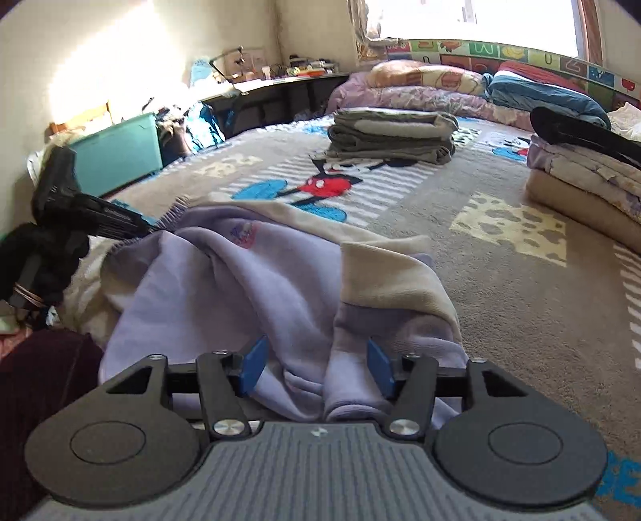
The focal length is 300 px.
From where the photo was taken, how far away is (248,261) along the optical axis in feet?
0.661

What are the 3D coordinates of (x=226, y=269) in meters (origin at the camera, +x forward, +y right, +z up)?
(0.209, -0.065, 0.000)

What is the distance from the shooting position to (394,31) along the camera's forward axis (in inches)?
51.37

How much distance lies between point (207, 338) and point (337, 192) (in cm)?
28.6

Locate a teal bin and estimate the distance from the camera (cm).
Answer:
[115, 154], 103.6 cm

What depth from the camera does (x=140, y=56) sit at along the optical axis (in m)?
1.183

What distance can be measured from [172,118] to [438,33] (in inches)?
59.78

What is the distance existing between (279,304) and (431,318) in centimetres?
8.8

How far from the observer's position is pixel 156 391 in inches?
2.59

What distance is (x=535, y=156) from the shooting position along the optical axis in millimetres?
324

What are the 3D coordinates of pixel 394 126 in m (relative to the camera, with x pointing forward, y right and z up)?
(0.510, 0.147, 0.273)

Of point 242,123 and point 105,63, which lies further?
point 242,123

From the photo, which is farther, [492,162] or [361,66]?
[361,66]

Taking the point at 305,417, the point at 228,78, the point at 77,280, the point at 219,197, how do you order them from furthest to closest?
the point at 228,78 → the point at 219,197 → the point at 77,280 → the point at 305,417

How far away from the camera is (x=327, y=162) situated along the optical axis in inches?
21.89

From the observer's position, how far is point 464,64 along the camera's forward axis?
121.1 cm

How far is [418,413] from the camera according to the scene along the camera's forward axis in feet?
0.199
